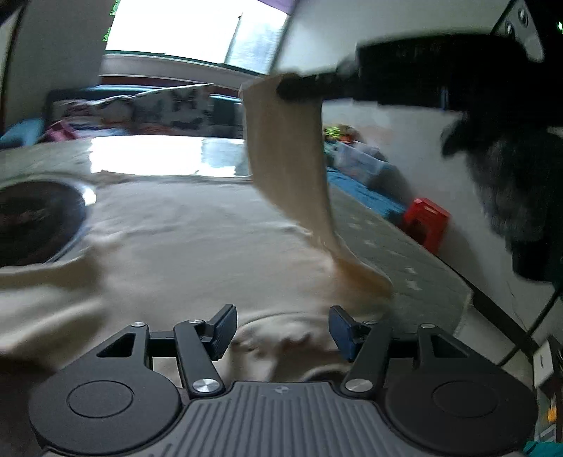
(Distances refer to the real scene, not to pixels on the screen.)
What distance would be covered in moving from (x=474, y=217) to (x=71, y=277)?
88.27 inches

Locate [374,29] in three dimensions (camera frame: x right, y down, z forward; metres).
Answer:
(0.880, -2.107, 1.791)

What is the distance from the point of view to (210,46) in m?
2.226

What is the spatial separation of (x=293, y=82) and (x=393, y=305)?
243 mm

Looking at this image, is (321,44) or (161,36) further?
(321,44)

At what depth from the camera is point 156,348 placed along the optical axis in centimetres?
8.5

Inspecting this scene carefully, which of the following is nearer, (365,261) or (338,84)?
(338,84)

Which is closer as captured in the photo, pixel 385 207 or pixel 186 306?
pixel 186 306

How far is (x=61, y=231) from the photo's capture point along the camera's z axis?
0.200m

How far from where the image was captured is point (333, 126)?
7.815ft

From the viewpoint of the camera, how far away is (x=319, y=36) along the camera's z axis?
7.368 feet

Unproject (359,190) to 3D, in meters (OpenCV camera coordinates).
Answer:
(0.558, -0.408, 1.853)

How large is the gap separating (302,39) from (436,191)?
235.1 cm

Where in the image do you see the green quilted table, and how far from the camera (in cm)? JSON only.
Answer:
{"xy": [405, 253], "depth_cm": 40.2}

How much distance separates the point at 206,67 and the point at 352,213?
2775mm

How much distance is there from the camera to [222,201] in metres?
0.336

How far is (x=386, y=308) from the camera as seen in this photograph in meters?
0.261

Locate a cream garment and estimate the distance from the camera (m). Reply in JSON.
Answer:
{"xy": [197, 243], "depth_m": 0.248}

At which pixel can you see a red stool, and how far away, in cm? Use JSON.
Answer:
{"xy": [426, 221], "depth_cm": 165.5}

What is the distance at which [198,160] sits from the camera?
1.527ft
